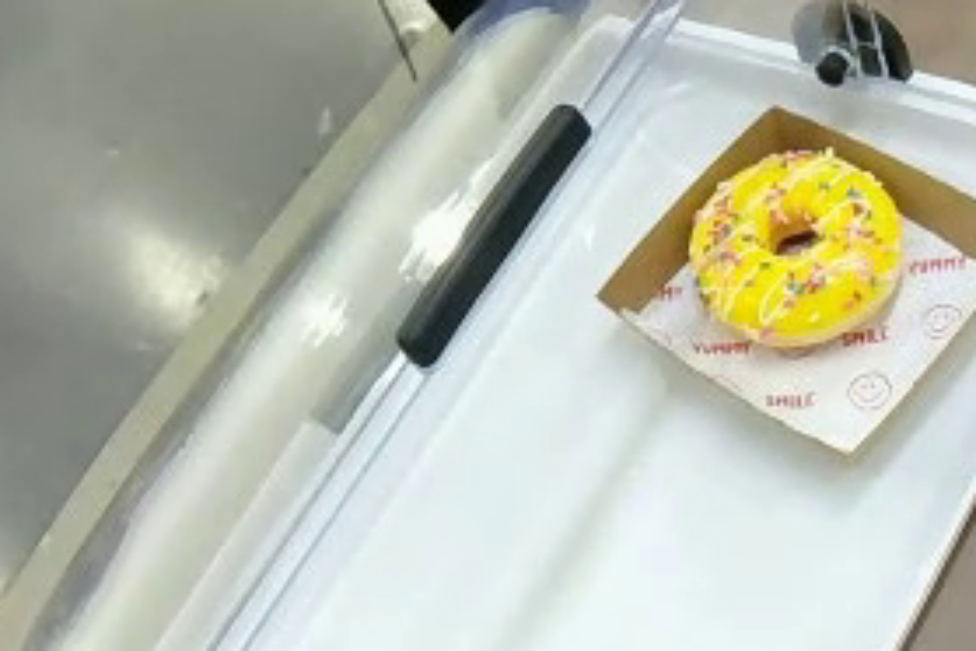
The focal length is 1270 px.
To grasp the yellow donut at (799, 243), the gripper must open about 9 cm.
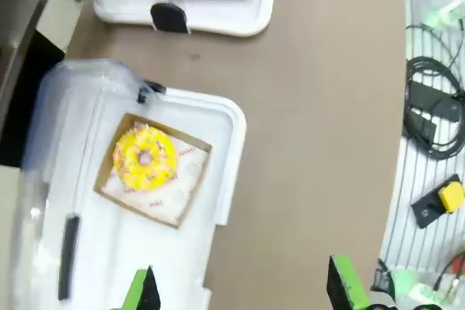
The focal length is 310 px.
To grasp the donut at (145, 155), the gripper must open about 9 cm.
